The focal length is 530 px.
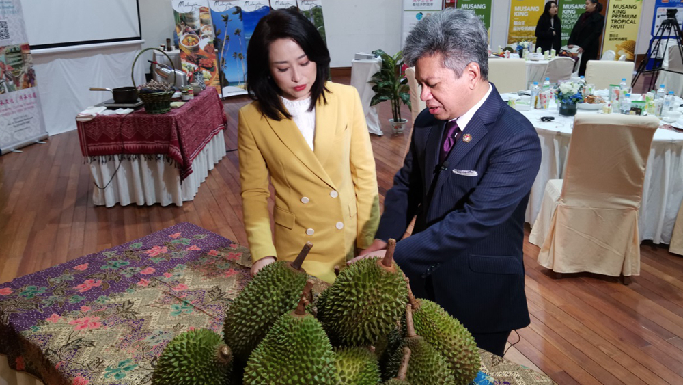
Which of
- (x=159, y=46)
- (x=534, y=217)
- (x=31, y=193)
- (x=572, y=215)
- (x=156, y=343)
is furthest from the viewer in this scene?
(x=159, y=46)

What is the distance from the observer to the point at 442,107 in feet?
4.33

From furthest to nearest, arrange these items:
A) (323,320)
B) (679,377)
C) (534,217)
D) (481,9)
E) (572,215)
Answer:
1. (481,9)
2. (534,217)
3. (572,215)
4. (679,377)
5. (323,320)

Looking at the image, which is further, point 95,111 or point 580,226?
point 95,111

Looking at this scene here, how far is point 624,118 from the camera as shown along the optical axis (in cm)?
324

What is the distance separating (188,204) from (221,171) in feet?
3.38

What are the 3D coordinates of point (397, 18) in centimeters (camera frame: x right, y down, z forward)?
(117, -365, 1119)

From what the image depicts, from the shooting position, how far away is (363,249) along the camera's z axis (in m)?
1.90

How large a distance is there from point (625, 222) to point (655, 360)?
1016 mm

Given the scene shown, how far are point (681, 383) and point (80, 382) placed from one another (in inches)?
106

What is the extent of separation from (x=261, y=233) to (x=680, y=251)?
3.54m

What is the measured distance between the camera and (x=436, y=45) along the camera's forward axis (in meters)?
1.22

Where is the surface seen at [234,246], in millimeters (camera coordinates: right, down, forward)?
(-362, 183, 1811)

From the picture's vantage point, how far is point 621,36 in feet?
36.8

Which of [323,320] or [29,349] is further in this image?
[29,349]

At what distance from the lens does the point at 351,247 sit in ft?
6.07

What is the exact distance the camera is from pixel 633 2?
10977mm

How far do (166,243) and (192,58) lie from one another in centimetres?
765

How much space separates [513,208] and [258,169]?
79 centimetres

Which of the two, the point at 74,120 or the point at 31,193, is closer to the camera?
the point at 31,193

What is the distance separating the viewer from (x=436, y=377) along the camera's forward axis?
714mm

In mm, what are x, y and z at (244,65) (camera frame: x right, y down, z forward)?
(-1724, -2266, 9523)

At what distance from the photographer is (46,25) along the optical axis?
7020 mm
